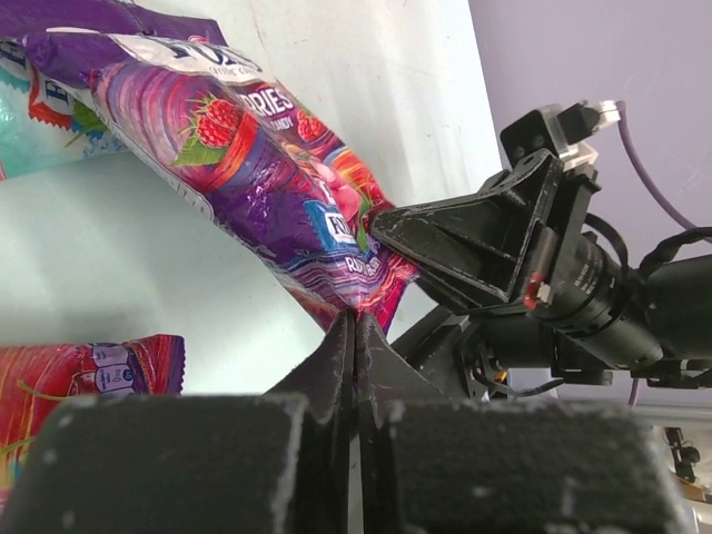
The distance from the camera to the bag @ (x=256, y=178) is 13.8 cm.
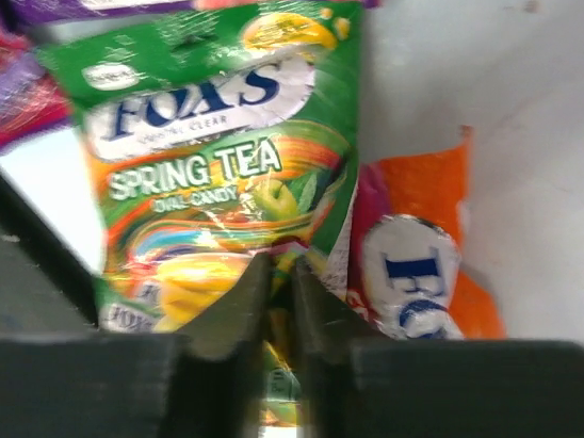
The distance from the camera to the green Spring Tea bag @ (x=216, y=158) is 14.3 cm.
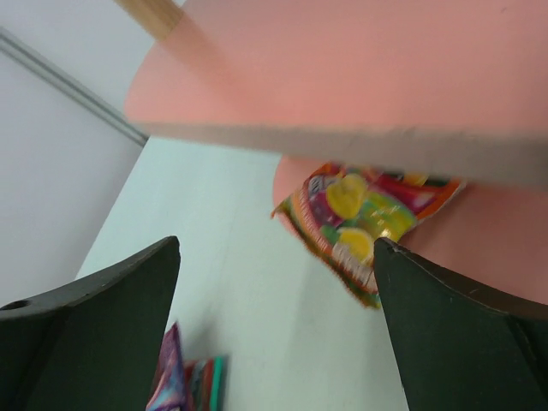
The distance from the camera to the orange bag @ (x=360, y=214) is 21.3 cm.
